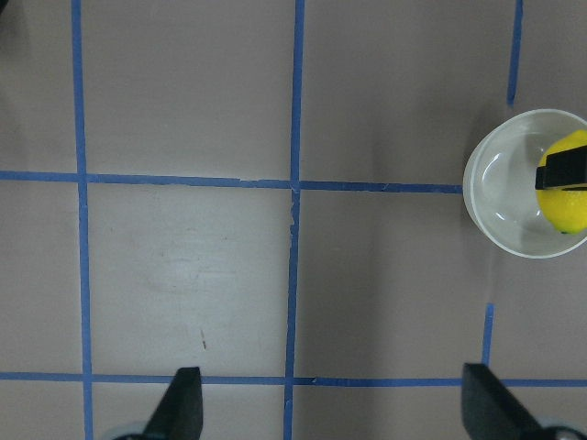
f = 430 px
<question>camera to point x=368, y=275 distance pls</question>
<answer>Estimated at 51.4 centimetres.</answer>
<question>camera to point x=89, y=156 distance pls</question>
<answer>Estimated at 48.1 centimetres.</answer>
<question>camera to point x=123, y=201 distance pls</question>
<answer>Estimated at 49.1 centimetres.</answer>
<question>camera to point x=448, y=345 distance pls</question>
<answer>Estimated at 53.3 centimetres.</answer>
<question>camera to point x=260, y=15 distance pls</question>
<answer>Estimated at 46.0 centimetres.</answer>
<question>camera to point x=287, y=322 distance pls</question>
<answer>Estimated at 52.2 centimetres.</answer>
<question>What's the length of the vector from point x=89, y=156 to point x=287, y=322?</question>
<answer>I get 29.8 centimetres.</answer>
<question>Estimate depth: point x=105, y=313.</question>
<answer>Estimated at 51.4 centimetres.</answer>
